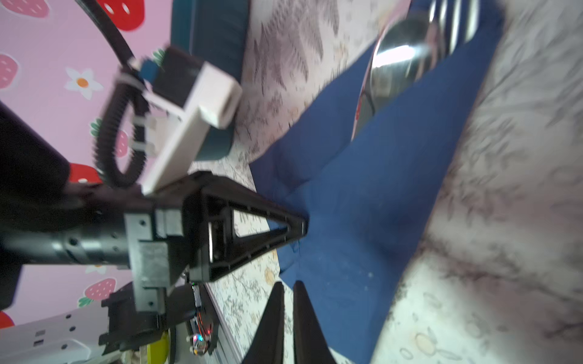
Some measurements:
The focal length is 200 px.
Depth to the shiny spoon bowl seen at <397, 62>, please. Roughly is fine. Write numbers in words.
Eleven centimetres.

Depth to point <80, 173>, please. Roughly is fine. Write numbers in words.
Fifty centimetres.

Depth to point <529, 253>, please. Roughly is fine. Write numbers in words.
Eight centimetres.

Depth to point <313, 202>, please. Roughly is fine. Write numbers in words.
Sixteen centimetres.

